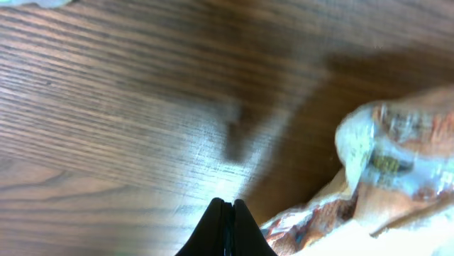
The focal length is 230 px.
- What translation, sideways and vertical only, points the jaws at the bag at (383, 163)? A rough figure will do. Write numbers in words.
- five centimetres right / three centimetres up
